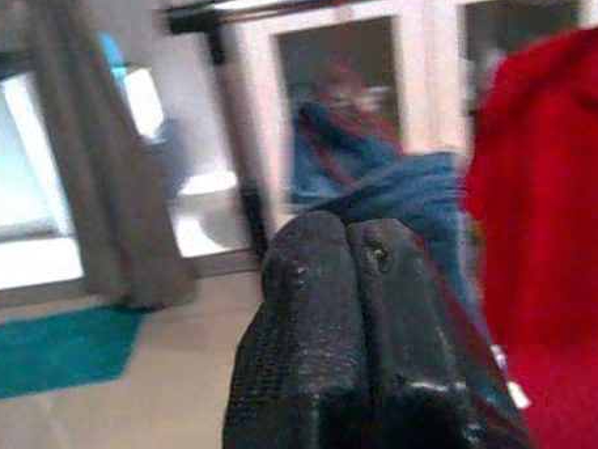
Tell me the distance between the camera and the spot at pixel column 416, row 113. Give it in cm. Digits only.
Answer: 106.9
what depth is the spot at pixel column 289, row 309 at
Give it in cm. Digits only.
Answer: 6.6
Compute the depth of the spot at pixel column 330, row 227 in camera coordinates. Give it in cm. Digits only.
Answer: 8.3
Quick one: the spot at pixel column 221, row 11 nearer the lens than the spot at pixel column 592, row 9? Reply YES or NO.
Answer: YES.
Camera-to-spot at pixel column 408, row 296 range? Give it in cm. Digits only.
Answer: 6.8
How far away does the spot at pixel column 314, row 314 sit from the point where this was shot? Give it in cm. Digits only.
Answer: 6.5
